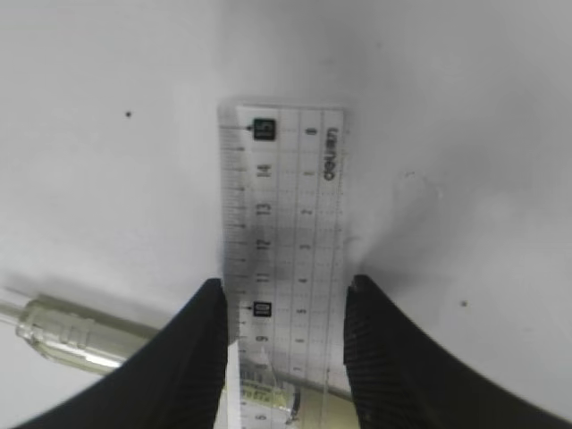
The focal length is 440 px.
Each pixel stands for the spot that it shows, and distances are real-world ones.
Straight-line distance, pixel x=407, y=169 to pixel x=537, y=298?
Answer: 55 mm
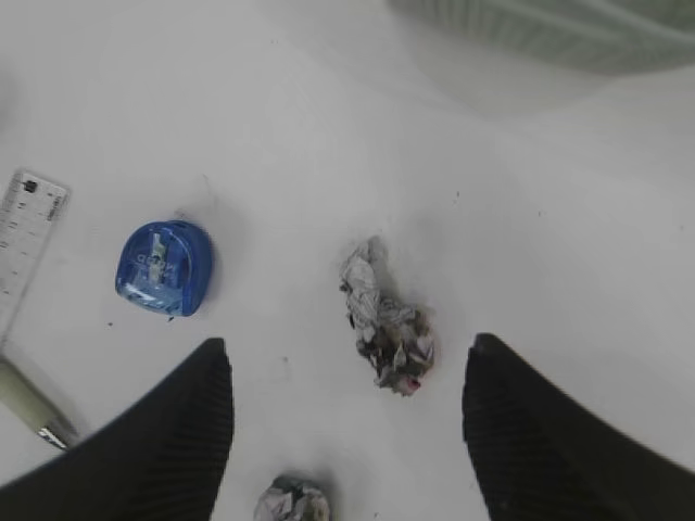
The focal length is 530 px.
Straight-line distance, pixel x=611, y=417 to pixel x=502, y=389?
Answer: 164 mm
